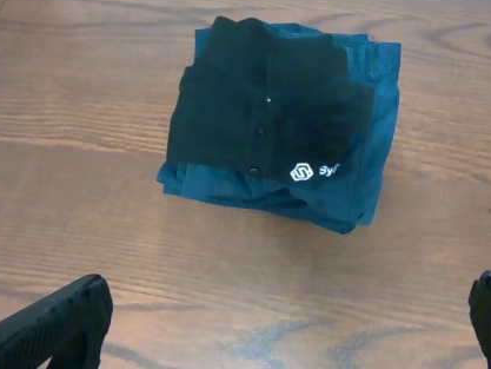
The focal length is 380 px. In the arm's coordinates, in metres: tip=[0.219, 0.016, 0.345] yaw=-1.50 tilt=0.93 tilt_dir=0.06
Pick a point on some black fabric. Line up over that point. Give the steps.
Black fabric: at (272, 109)
Going straight down, the gripper lands at: (285, 340)
Offset right in the image ≈ -0.017 m
Offset up in the image ≈ 0.225 m
Image right, in the arm's axes = (cos(yaw), sin(yaw)) = (cos(-1.50), sin(-1.50)) = (0.071, -0.997)
Image up, in the arm's axes = (-sin(yaw), cos(yaw)) = (0.997, 0.071)
Move = offset right * image right + offset up * image up = -0.017 * (0.071, -0.997) + 0.225 * (0.997, 0.071) = (0.223, 0.033) m
Target = tip + move = (0.219, 0.016) + (0.223, 0.033) = (0.442, 0.049) m
Distance to move = sqrt(0.223^2 + 0.033^2) = 0.225 m
Already lined up (within 0.02 m)? 0.225 >= 0.02, so no
